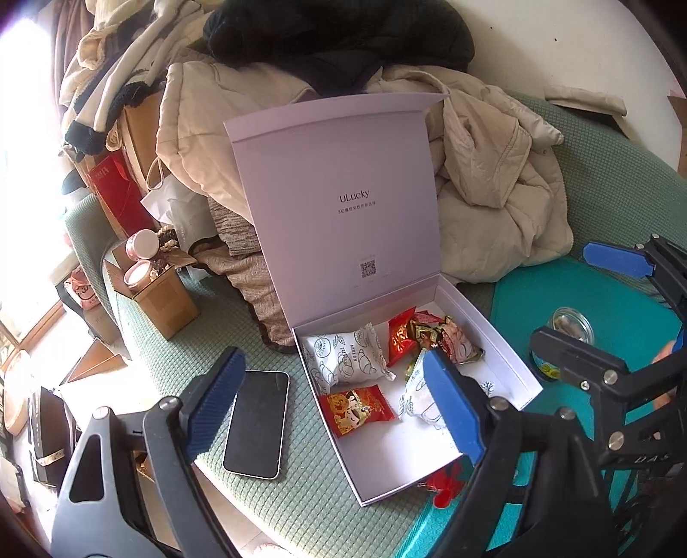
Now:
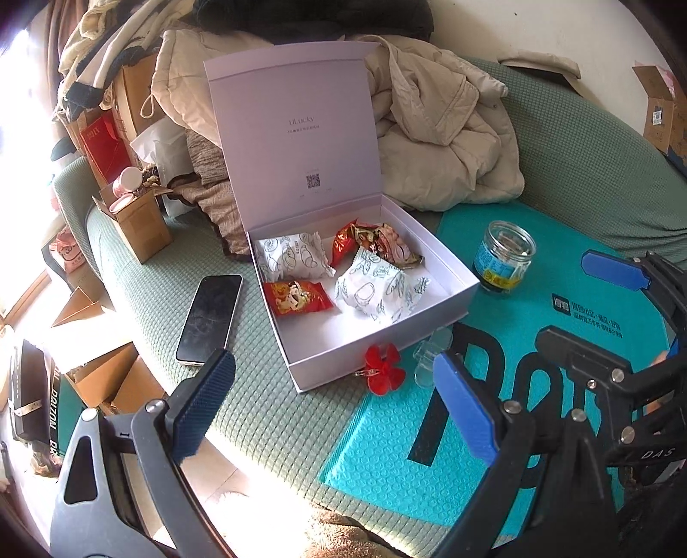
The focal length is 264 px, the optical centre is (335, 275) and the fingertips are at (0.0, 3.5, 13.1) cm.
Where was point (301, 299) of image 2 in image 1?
[362, 415]
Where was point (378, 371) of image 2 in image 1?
[443, 490]
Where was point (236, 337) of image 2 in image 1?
[290, 448]
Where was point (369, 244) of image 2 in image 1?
[430, 344]
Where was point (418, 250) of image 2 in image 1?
[479, 343]
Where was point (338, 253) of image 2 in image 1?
[397, 352]
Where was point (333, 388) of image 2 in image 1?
[395, 500]
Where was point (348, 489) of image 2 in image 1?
out of view
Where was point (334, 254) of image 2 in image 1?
[391, 352]
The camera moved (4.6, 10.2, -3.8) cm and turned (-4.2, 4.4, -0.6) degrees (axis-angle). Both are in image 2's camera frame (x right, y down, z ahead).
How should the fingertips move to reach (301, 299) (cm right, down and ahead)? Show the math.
In image 1: (362, 415)
Lens distortion: too large to triangulate
Estimated depth: about 30.0 cm
Right of the camera = (x - centre x) * depth / focal length = (301 - 335) * 30.0 / 264 = -3.9 cm
Down from the camera = (y - centre y) * depth / focal length = (299 - 275) * 30.0 / 264 = 2.7 cm
Offset = (right, down, depth) - fingertips = (-3.9, 2.7, 30.0) - (0.0, 3.5, 13.1) = (-3.9, -0.8, 16.9) cm
Would closing now pinch that exact spot? no
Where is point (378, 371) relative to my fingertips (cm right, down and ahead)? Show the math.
In image 1: (443, 490)
Lens distortion: too large to triangulate
Estimated depth: about 23.7 cm
Right of the camera: about 4.1 cm
Down from the camera: about 9.1 cm
Offset = (right, down, depth) - fingertips = (4.1, 9.1, 23.7) - (0.0, 3.5, 13.1) = (4.1, 5.6, 10.6) cm
Would closing now pinch that exact spot? no
